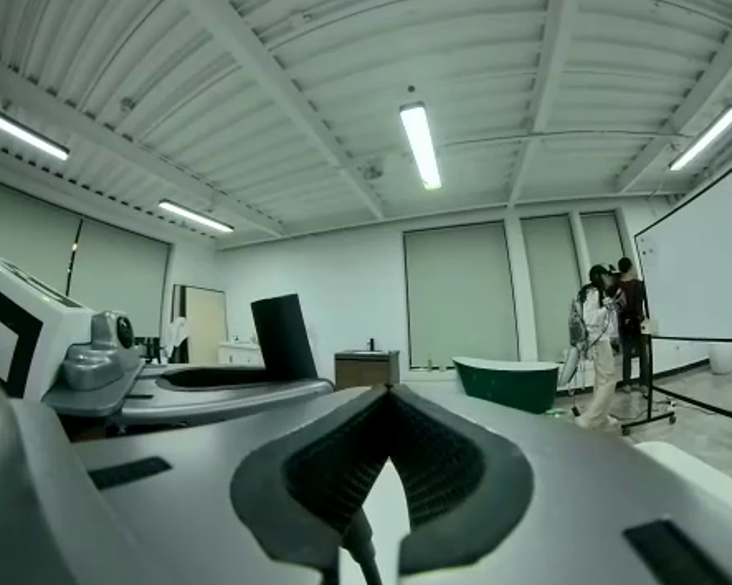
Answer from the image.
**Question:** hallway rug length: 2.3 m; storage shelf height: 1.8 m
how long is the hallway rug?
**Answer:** 2.3 m

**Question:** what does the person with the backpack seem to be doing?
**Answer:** standing by another person, maybe working with some gear

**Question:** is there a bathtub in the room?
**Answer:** yes, there's a green tub with a white rim on the right side.

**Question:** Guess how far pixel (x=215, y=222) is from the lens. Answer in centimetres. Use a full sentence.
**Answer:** The camera sees pixel (x=215, y=222) at a depth of 542 cm.

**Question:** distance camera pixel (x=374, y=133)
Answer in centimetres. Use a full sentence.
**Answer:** From where the picture was taken, pixel (x=374, y=133) is about 348 cm away.

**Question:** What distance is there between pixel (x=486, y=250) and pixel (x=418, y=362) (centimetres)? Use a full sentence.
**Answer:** A string stretched from pixel (x=486, y=250) to pixel (x=418, y=362) would measure 288 cm.

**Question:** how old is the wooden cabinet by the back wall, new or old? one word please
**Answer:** unknown

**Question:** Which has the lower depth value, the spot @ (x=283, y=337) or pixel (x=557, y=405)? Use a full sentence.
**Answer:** Of pixel (x=557, y=405) and the spot @ (x=283, y=337), the one nearer the lens is the spot @ (x=283, y=337).

